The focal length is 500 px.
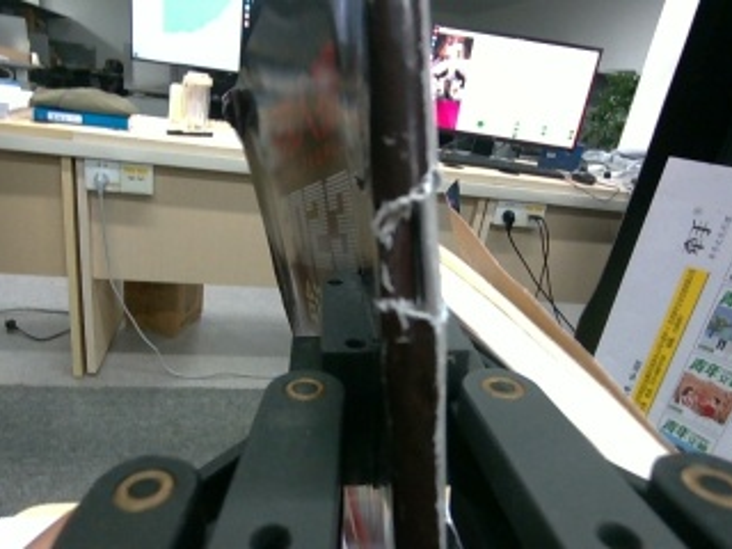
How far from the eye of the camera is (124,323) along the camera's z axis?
1.73 meters

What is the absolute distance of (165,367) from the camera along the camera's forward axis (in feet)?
5.19

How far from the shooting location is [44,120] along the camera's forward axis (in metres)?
1.25

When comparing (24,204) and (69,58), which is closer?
(24,204)

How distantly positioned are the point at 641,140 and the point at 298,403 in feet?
9.29

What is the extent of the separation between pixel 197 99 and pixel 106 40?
3579 mm

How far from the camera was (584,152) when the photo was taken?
2.01 meters

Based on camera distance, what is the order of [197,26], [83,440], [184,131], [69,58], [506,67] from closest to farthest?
[83,440], [184,131], [506,67], [197,26], [69,58]

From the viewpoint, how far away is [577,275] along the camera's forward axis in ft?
5.60

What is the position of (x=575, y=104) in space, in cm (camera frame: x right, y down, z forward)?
(75.0, -61.4, 183.4)

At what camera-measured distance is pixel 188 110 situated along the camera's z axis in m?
1.55

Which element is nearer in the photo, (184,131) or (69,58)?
(184,131)

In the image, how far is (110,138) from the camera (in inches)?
48.48

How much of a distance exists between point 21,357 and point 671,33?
9.857 ft

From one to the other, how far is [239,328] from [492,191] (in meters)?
1.06

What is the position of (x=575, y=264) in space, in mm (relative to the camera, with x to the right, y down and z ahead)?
(689, -34, 1688)

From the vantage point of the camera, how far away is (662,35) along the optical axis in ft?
7.99
